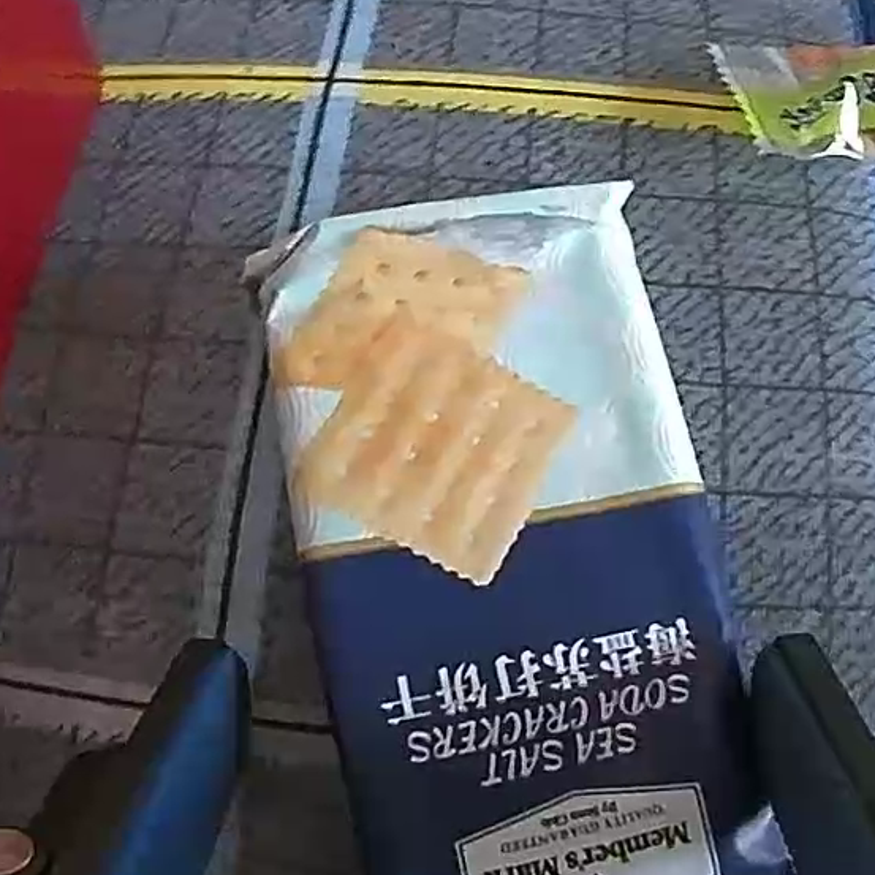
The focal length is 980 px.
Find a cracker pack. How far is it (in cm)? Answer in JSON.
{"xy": [579, 869], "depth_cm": 10.5}
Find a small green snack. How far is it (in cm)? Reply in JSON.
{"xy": [807, 98], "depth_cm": 15.8}
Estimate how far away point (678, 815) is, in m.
0.107
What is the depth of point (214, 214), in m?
0.154
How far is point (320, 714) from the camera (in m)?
0.125
